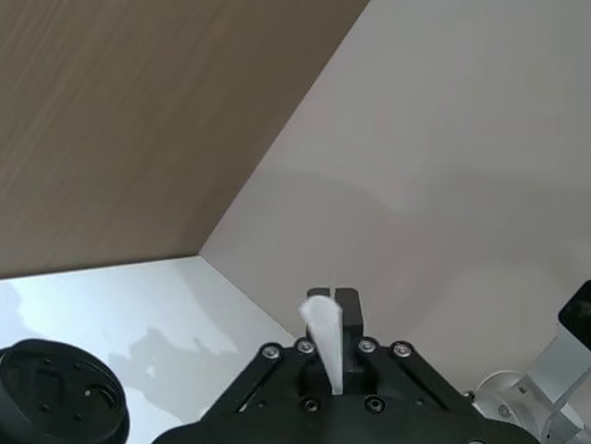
camera to the spot at (437, 150) distance pls
Answer in cm. A rough figure will do. -> 71 cm from the camera.
What's the camera's distance to the spot at (225, 172) (cm)? A rough figure will do. -> 75 cm.
How do the spot at (525, 330) and the spot at (201, 274) compare, which is closer to the camera? -> The spot at (525, 330), I think.
Find the distance between the spot at (575, 186) and the spot at (437, 150). Answer in cm. A rough figure will do. -> About 20 cm apart.
Judging by depth only, is the spot at (67, 181) nearer to the viewer than the spot at (575, 186)? -> Yes.
Quick one: depth of the spot at (399, 67) (cm)? A rough figure will do. -> Its depth is about 72 cm.
How far is the spot at (525, 330) from the spot at (399, 67) (cm)? A rough figure will do. -> Somewhere around 44 cm.
how far away is the spot at (225, 172) from the spot at (67, 181)
Answer in cm. A rough figure will do. -> Around 30 cm, point to point.
